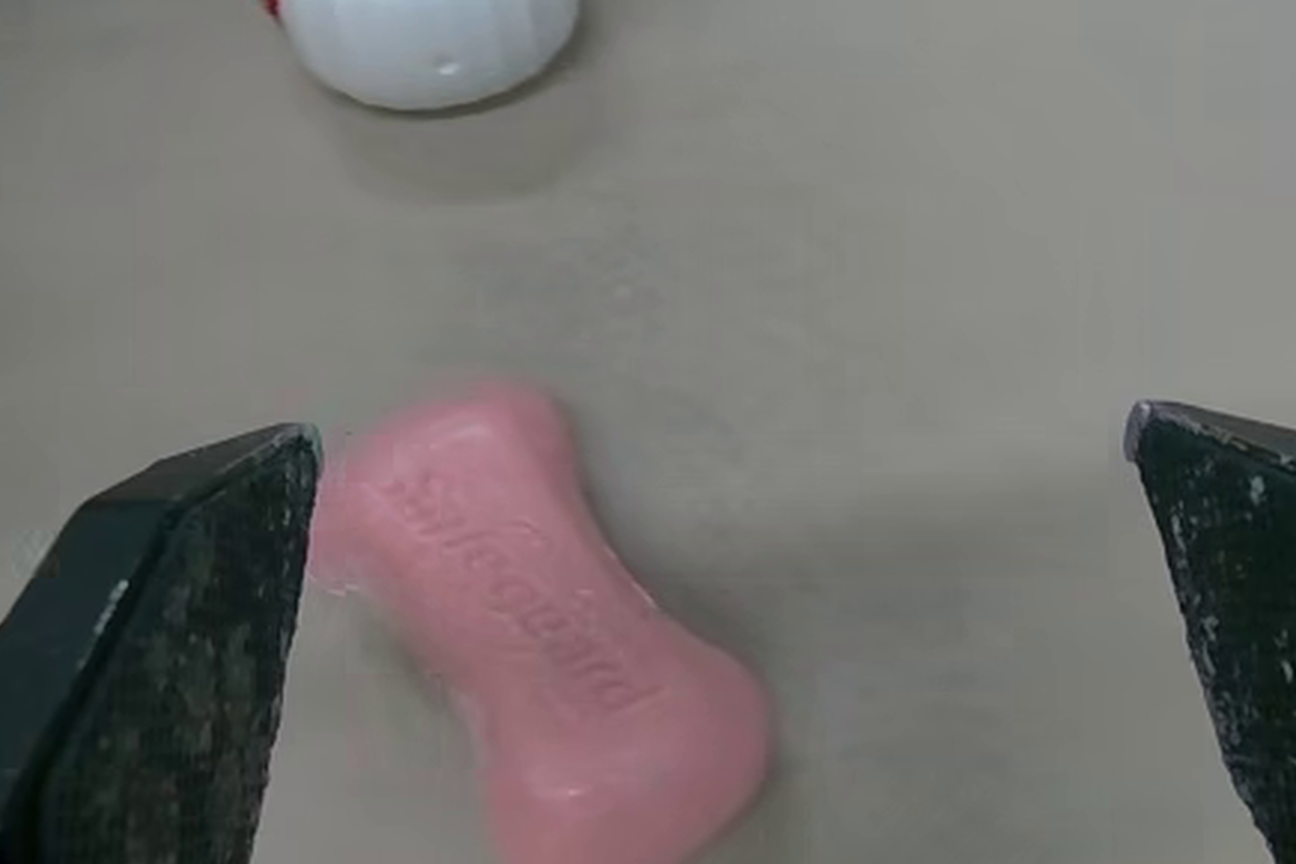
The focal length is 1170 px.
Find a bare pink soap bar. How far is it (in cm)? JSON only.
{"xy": [621, 734], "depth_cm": 16.6}
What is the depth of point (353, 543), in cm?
19.1
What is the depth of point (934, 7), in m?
0.276
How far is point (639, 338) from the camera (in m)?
0.230
